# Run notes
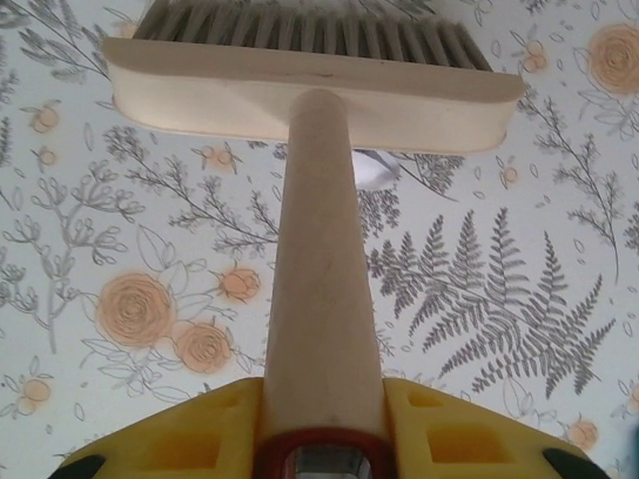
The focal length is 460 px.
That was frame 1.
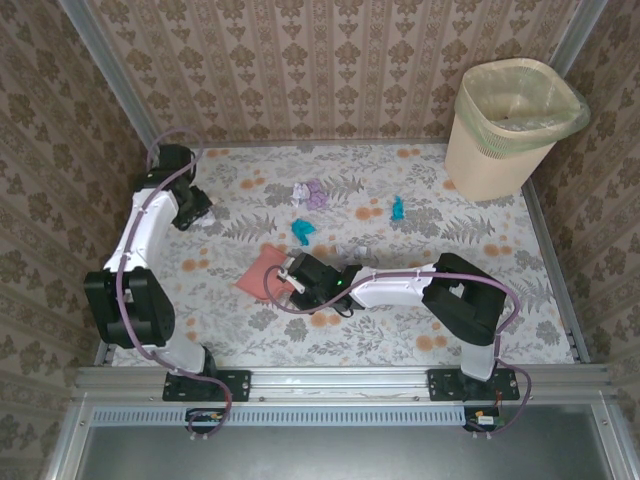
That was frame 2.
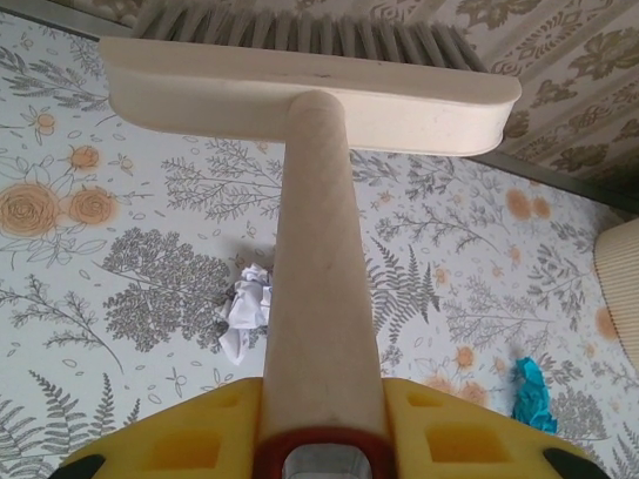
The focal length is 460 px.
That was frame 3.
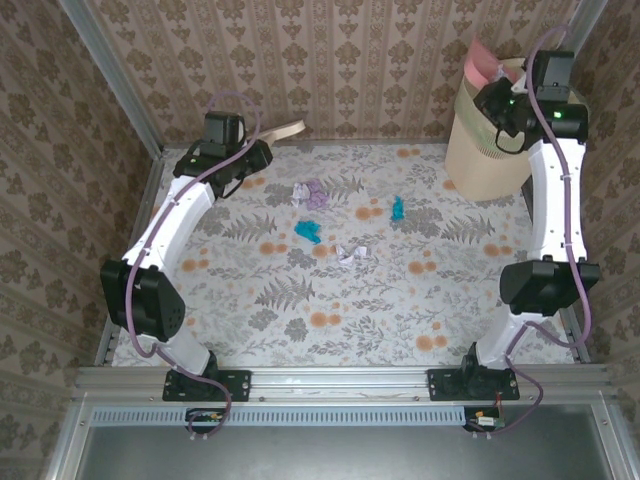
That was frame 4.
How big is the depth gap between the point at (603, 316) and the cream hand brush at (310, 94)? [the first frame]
Roughly 12.1 centimetres
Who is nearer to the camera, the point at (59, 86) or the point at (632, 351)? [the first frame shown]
The point at (59, 86)
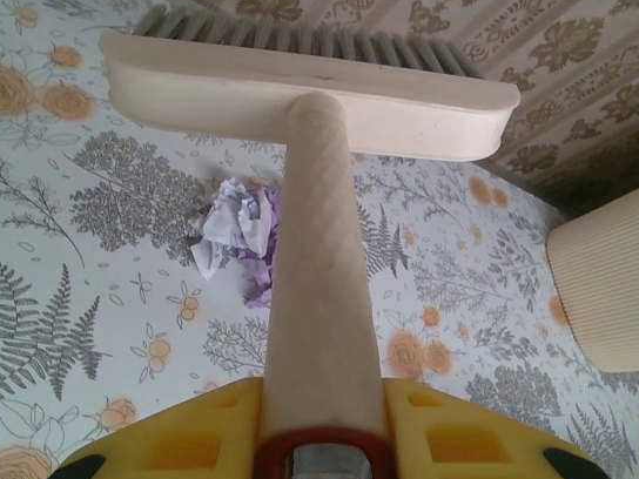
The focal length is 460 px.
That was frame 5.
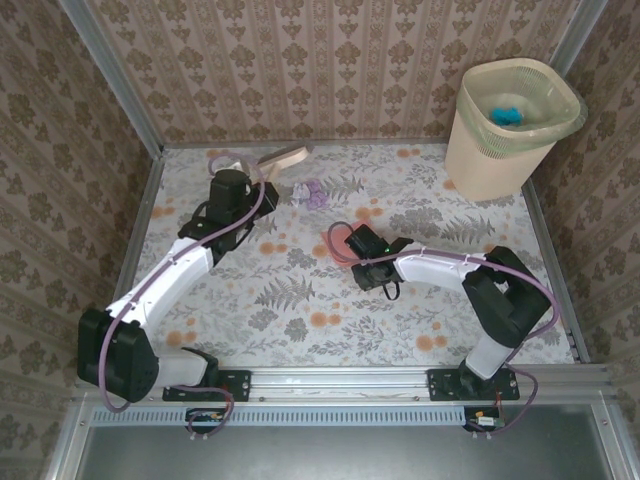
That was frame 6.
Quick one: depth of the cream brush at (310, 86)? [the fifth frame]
Roughly 14.9 centimetres
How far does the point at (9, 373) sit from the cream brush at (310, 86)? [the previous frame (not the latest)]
Roughly 22.4 centimetres
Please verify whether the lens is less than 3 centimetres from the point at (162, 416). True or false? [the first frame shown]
False
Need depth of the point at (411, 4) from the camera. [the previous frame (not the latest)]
Roughly 44.2 centimetres
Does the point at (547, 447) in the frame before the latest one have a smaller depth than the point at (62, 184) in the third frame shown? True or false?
True
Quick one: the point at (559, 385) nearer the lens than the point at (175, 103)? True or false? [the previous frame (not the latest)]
False
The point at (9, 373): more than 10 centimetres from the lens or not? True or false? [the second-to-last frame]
True
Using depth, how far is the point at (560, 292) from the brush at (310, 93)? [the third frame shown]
Roughly 49.0 centimetres
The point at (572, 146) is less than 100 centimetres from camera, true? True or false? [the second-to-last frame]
True
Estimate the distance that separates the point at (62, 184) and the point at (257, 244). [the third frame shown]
Roughly 15.2 centimetres
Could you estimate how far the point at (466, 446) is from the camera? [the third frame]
Roughly 6.9 centimetres
